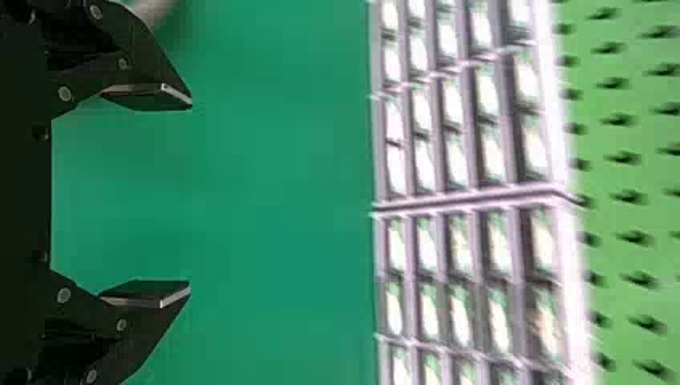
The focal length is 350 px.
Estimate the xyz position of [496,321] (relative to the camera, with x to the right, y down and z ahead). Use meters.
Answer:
(0.156, 0.127, 0.348)

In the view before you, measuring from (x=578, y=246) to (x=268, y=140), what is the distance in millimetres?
397

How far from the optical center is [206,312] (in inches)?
11.53

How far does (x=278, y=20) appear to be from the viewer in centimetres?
39.4

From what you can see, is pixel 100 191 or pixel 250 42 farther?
pixel 250 42

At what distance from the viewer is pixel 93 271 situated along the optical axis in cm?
23.6

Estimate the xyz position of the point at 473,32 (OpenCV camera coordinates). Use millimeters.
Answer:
(160, -198, 416)

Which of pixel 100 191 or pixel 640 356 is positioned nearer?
pixel 100 191

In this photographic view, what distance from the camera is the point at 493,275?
364 mm

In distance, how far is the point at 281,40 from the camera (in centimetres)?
39.3

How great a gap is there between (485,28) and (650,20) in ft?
0.704

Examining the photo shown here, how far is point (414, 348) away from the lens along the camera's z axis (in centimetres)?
41.8

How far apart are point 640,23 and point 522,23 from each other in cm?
18.7

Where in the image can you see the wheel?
(153, 8)

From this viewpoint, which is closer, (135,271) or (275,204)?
(135,271)

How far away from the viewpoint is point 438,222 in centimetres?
41.4

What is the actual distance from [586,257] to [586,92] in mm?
220

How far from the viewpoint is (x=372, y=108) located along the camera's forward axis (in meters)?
0.506
